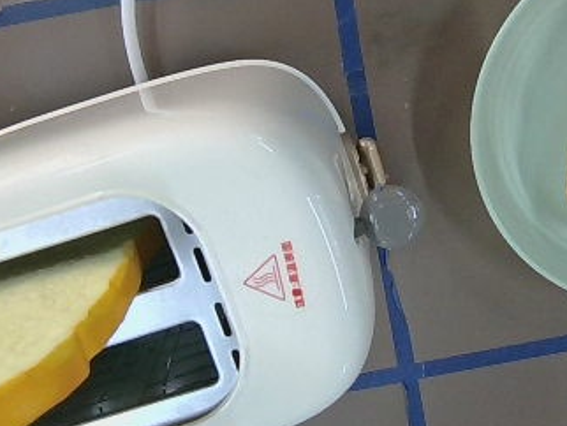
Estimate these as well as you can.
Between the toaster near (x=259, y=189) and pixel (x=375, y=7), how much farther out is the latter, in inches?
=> 5.3 inches
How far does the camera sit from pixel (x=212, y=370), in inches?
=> 12.7 inches
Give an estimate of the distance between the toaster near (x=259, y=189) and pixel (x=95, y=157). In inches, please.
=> 2.3 inches
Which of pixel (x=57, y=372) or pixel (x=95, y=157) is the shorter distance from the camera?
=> pixel (x=57, y=372)
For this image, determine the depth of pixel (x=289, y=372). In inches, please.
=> 11.8 inches
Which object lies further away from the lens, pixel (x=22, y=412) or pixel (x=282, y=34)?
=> pixel (x=282, y=34)
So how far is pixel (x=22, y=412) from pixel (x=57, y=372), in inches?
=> 0.5 inches
